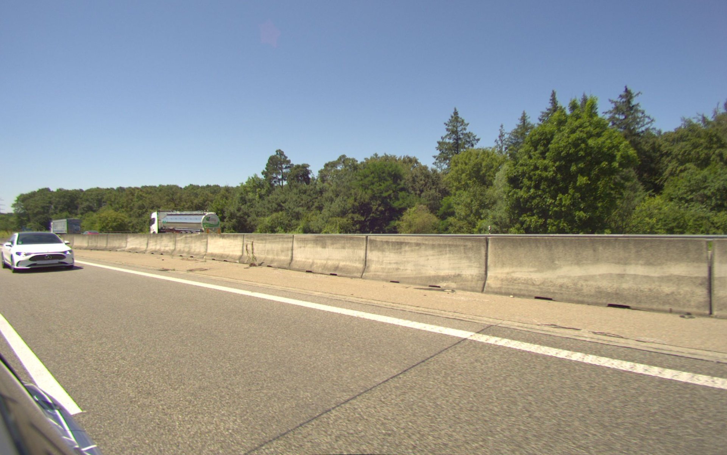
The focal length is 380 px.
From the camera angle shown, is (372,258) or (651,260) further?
(372,258)

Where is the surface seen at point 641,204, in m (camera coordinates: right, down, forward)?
(23.04, -1.75, 30.68)

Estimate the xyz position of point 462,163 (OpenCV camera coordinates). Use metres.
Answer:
(16.96, -9.73, 60.91)

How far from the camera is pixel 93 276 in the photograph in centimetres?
1292

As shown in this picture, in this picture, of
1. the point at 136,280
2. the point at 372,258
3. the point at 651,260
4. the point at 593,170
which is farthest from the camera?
the point at 593,170

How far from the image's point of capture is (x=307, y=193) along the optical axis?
64.8m

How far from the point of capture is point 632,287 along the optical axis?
20.7 ft

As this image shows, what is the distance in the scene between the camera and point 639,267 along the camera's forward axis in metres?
6.31

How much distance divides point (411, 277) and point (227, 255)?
9.82 meters

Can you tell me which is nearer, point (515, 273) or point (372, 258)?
point (515, 273)

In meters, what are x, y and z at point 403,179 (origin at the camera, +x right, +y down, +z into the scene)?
(6.58, -6.55, 54.53)

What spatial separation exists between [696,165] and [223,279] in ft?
184

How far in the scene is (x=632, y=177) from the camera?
26.5 metres

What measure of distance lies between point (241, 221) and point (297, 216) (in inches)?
462

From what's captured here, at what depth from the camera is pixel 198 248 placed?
18424mm

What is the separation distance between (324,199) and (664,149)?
4457cm

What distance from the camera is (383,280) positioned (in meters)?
9.75

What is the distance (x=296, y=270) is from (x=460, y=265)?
5.92 metres

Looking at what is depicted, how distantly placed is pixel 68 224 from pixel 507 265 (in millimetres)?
96426

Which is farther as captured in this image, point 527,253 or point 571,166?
point 571,166

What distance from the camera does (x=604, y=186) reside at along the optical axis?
2583 centimetres

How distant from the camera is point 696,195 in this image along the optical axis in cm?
3977

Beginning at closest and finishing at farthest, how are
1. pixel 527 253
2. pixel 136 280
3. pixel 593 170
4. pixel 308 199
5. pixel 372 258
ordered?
1. pixel 527 253
2. pixel 372 258
3. pixel 136 280
4. pixel 593 170
5. pixel 308 199
